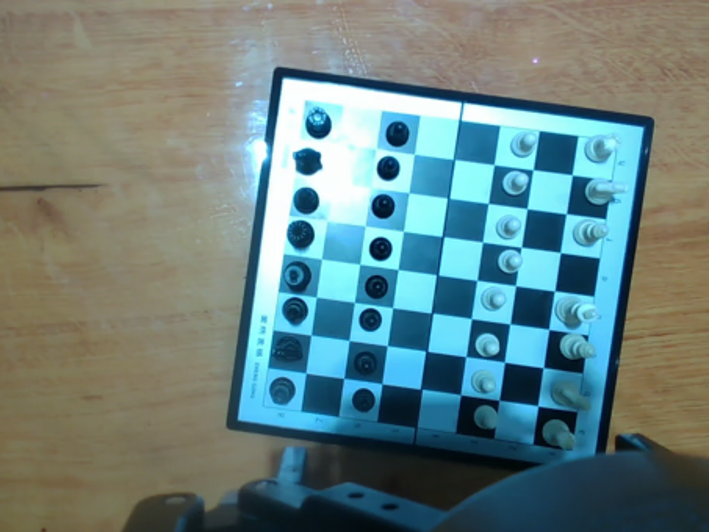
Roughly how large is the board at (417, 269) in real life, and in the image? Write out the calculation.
Physical size ≈ 22.0 cm
Edges: (252, 247), (627, 298)
Size in the image = √((627 − 252)² + (298 − 247)²) = 378 px
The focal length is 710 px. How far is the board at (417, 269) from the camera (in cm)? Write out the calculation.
Distance from the camera = focal length × physical size ÷ size in the image = 710 × 22.0 ÷ 378 = 41.3 cm
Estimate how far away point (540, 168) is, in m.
0.408
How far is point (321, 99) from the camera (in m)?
0.408
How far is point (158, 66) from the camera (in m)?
0.422
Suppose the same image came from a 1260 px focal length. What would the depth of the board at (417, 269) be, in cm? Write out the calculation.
Distance from the camera = focal length × physical size ÷ size in the image = 1260 × 22.0 ÷ 378 = 73.3 cm
